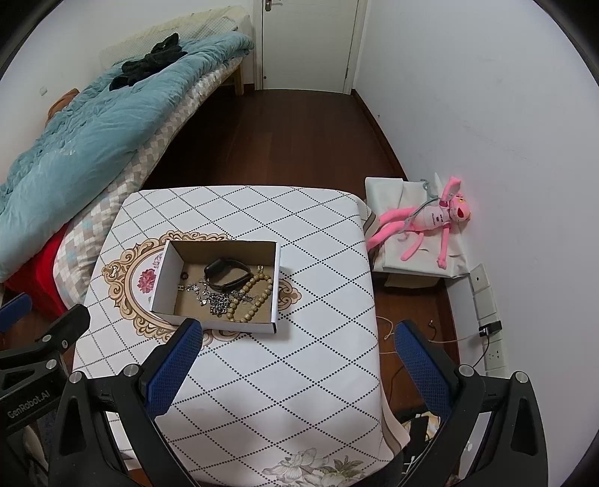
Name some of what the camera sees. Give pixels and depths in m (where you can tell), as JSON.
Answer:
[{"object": "beige bead strand", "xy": [257, 302]}, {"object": "patterned table", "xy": [292, 375], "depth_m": 0.300}, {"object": "pink plush toy", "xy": [427, 221], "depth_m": 0.712}, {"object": "closed door", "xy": [307, 41]}, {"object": "open white cardboard box", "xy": [163, 279], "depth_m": 0.300}, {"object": "tangled silver chain", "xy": [217, 302]}]

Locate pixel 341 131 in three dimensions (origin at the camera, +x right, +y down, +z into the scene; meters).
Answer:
(0.302, -0.850, 1.417)

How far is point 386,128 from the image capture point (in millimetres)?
1266

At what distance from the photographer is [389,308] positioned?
80.3cm

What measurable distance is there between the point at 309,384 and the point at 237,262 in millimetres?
219

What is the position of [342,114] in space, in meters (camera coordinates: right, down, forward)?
(0.356, -1.110, 1.569)

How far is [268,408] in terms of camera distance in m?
0.27

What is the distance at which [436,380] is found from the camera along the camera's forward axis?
0.06 meters

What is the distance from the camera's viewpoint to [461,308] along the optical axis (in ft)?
2.19

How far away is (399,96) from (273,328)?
1.38m

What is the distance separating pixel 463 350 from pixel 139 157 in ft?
4.10

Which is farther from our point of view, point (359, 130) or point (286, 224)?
point (359, 130)

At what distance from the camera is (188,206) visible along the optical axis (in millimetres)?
443

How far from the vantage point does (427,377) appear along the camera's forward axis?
70mm

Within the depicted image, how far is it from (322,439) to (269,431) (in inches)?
3.00

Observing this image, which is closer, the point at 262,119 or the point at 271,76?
the point at 262,119

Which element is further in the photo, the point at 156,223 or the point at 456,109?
the point at 456,109

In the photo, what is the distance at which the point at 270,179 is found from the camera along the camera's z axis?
112.9cm
